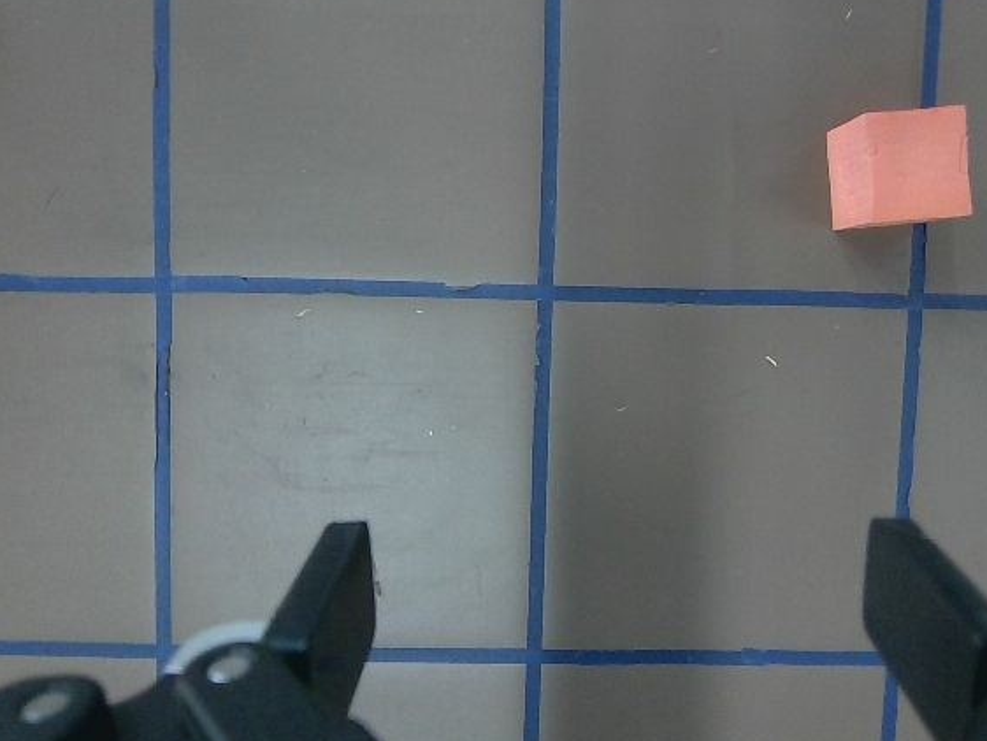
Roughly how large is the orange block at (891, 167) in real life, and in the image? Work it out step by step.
Actual size: about 7.7 cm
Edges: (830, 173), (966, 161)
Size in pixels = sqrt((966 - 830)^2 + (173 - 161)^2) = 137 px
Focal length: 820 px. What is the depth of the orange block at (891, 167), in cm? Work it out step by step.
Distance from the camera = focal length * actual size / size in pixels = 820 * 7.7 / 137 = 46.1 cm
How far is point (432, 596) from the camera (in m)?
0.528
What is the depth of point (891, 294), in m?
0.527
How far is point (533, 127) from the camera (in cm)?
51.0
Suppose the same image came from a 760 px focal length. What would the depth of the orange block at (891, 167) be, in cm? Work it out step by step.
Distance from the camera = focal length * actual size / size in pixels = 760 * 7.7 / 137 = 42.7 cm
